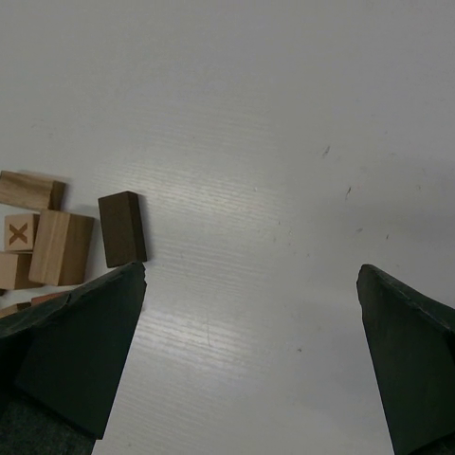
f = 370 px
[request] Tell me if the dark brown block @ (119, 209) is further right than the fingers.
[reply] no
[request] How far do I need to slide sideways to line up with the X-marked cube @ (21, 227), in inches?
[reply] Close to 7.7 inches to the left.
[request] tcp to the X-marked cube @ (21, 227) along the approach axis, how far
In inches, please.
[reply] 4.4 inches forward.
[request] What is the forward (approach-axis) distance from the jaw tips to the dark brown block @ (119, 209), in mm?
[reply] Around 123 millimeters to go.
